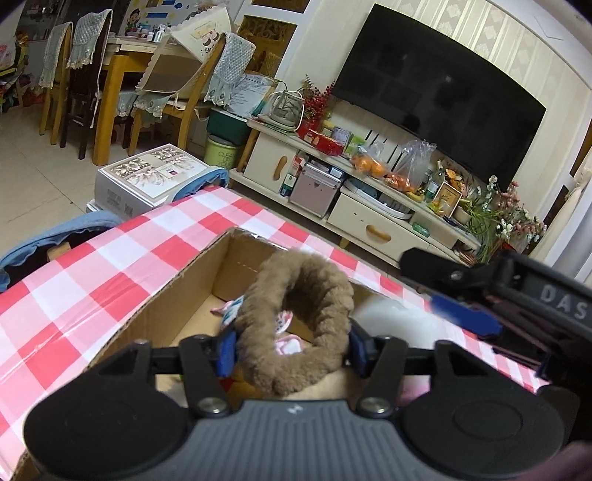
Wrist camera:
depth of the white carton @ (x=148, y=178) relative to the open cardboard box @ (x=178, y=296), how much more
[m] 0.262 meters
farther from camera: the spot at pixel (x=177, y=317) or the TV cabinet @ (x=370, y=222)? the TV cabinet @ (x=370, y=222)
Less than 0.1 meters between the lens and the red-and-white checked tablecloth @ (x=111, y=266)? no
how much behind the spot at pixel (x=437, y=198) is the spot at pixel (x=153, y=137)
[m] 0.379 meters
Please identify which of the spot at pixel (x=384, y=292) and the spot at pixel (x=159, y=109) is nearest the camera. the spot at pixel (x=384, y=292)
Tell me how far it is between the white carton @ (x=148, y=178) and the red-and-white checked tablecloth @ (x=111, y=266). [m] 0.258 meters
Distance of the spot at pixel (x=259, y=93) from the lens, in m? 1.395 meters
how far away is the spot at pixel (x=279, y=393) from the camera in this shot
[m] 0.100 meters
